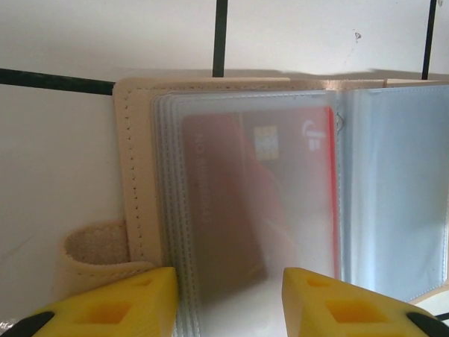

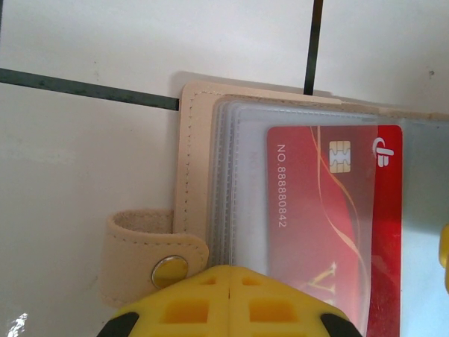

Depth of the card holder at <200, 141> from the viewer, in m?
0.098
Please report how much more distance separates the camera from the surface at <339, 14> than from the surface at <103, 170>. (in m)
0.021
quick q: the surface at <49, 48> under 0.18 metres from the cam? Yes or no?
yes
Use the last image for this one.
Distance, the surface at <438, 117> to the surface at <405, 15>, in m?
0.045
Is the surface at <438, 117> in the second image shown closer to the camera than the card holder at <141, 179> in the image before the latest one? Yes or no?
no
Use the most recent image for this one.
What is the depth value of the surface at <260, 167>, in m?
0.096
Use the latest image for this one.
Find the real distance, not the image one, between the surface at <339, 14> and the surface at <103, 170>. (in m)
0.102
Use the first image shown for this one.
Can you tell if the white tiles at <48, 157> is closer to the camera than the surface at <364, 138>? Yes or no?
yes
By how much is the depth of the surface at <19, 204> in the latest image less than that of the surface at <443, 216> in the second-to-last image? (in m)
0.055
